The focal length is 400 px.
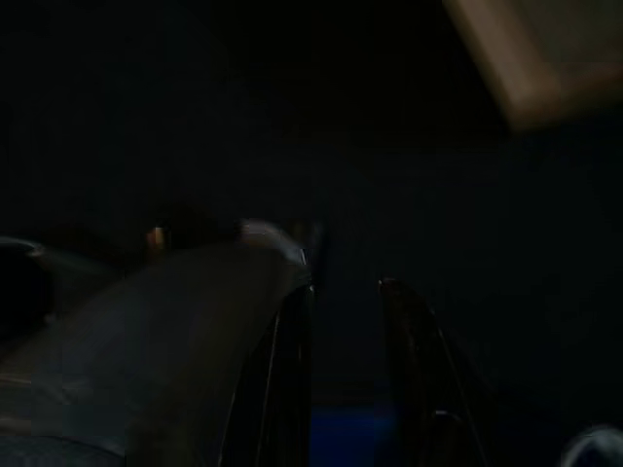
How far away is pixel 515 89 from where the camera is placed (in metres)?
0.50

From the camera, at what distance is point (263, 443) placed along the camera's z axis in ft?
0.20

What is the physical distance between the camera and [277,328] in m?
0.08

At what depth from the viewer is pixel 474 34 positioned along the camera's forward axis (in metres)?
0.51

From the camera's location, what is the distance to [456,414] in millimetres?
65

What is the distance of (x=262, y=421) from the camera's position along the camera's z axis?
65 mm

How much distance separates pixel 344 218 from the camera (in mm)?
634

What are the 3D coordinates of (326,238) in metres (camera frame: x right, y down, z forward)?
(0.023, 0.016, 0.635)

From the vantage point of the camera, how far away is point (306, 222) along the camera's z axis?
0.64 metres

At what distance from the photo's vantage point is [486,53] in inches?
19.90
